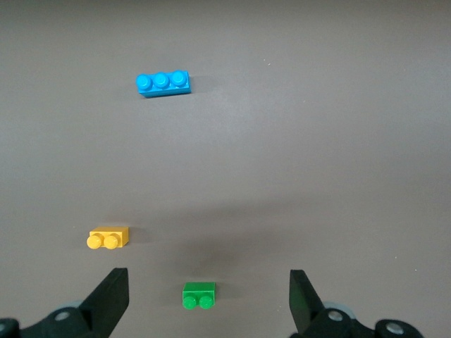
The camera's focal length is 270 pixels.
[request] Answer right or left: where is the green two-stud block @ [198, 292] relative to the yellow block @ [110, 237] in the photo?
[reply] Right
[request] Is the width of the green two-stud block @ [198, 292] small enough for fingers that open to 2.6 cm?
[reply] No
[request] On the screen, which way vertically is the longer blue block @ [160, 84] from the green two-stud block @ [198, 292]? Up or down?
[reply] Up
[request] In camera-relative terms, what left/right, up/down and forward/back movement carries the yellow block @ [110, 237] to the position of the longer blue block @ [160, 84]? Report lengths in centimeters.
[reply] Right by 9.8 cm, then up by 28.0 cm, then back by 1.9 cm
